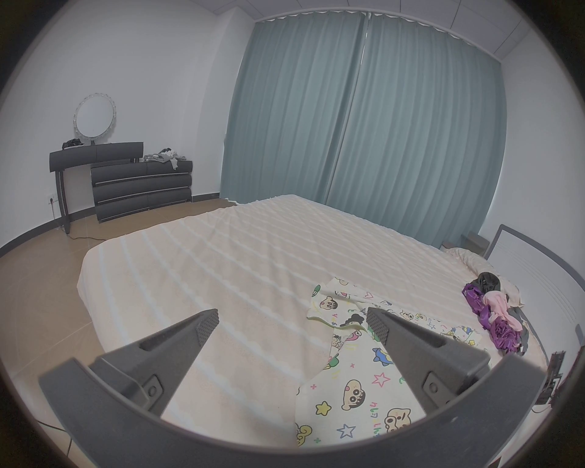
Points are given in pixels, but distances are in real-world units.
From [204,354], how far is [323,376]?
18.5cm

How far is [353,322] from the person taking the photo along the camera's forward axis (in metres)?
0.299

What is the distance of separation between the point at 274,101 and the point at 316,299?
2043 millimetres

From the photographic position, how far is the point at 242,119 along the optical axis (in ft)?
5.607

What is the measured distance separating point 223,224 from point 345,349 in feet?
1.892

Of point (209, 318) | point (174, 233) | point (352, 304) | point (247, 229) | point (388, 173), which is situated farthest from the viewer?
point (388, 173)

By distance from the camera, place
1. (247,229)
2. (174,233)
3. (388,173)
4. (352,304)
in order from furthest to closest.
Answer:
(388,173) > (247,229) > (174,233) > (352,304)

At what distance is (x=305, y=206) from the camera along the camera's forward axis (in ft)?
3.769

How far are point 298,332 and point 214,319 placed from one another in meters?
0.226

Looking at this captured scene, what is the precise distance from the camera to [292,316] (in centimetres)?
29.8

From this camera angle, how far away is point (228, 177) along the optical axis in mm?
2061

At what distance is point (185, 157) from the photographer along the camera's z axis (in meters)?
1.707

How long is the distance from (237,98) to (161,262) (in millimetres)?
2328

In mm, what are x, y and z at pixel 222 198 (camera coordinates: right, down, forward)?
(-1045, -531, 2249)

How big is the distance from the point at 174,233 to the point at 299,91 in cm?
184.1

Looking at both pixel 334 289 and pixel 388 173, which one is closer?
pixel 334 289

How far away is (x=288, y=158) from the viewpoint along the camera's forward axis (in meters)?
1.645

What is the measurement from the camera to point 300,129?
1.490 m

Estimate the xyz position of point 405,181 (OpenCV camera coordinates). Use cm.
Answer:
(107.6, -49.0, 124.4)

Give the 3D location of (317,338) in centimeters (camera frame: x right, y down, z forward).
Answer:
(4.8, 19.6, 26.1)

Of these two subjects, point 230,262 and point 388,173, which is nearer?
point 230,262

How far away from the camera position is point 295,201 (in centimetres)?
123.4

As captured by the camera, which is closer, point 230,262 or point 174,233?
point 230,262
